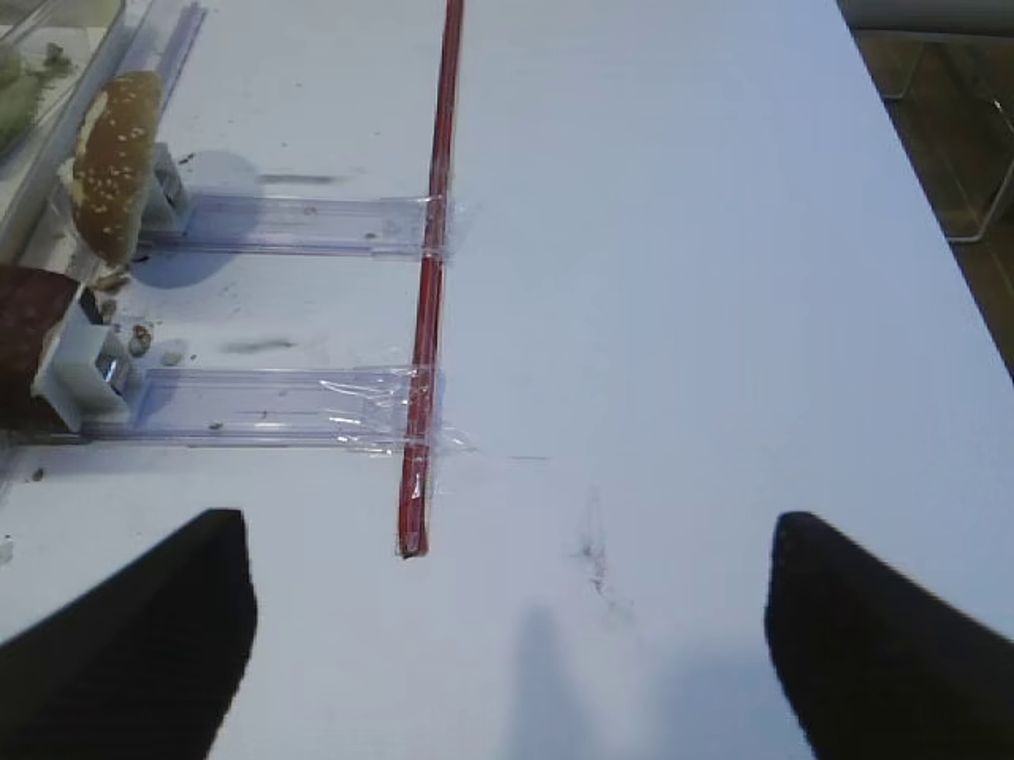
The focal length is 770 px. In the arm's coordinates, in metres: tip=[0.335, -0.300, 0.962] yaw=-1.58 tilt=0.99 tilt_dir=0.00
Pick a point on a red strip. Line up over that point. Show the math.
Red strip: at (414, 542)
Spot straight below the gripper: (506, 749)
Error right in the picture: about -0.037 m
Error up in the picture: about 0.072 m
Picture right, in the arm's axes = (cos(yaw), sin(yaw)) = (cos(-1.58), sin(-1.58)) = (-0.009, -1.000)
Picture up, in the arm's axes = (-sin(yaw), cos(yaw)) = (1.000, -0.009)
Move = error right * picture right + error up * picture up = -0.037 * (-0.009, -1.000) + 0.072 * (1.000, -0.009) = (0.072, 0.036) m
Goal = tip + move = (0.335, -0.300) + (0.072, 0.036) = (0.407, -0.264) m
Distance to move = sqrt(0.072^2 + 0.036^2) = 0.080 m
Lined up to begin with (within 0.02 m)? 0.080 >= 0.02, so no
